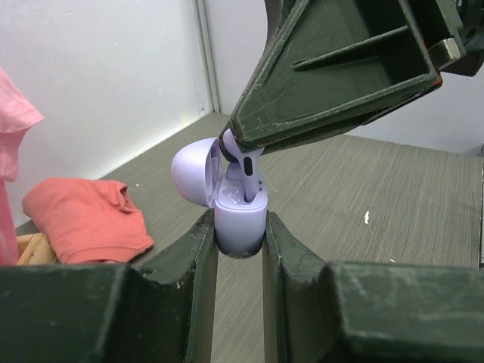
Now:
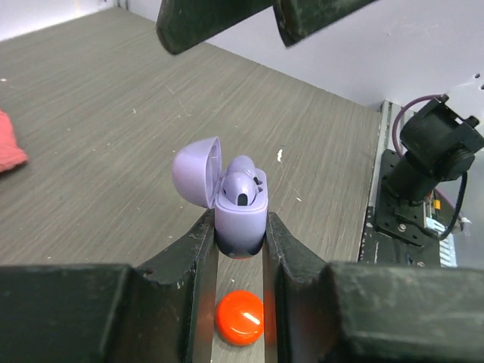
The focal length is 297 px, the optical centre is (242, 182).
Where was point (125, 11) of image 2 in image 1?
[218, 114]
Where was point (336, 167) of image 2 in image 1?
[433, 223]
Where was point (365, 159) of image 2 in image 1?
[469, 210]
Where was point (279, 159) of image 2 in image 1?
[366, 222]
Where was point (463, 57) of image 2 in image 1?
out of view
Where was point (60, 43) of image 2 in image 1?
[173, 149]
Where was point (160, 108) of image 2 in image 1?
hidden
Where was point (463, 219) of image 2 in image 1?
out of view
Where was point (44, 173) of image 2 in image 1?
hidden
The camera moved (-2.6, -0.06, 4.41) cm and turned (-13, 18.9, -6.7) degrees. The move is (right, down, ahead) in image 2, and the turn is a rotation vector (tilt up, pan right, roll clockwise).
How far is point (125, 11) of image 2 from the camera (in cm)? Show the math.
In image 1: (218, 114)
Lens distortion: small
With the camera's turn undone = (218, 114) rotated by (13, -18.9, 6.7) degrees = (120, 18)
Parallax in y = 18 - 11 = 7 px, too small to triangulate
Depth by eye: about 73.8 cm
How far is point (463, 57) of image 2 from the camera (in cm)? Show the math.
In image 1: out of view, so can't triangulate
Depth by eye: about 57.6 cm
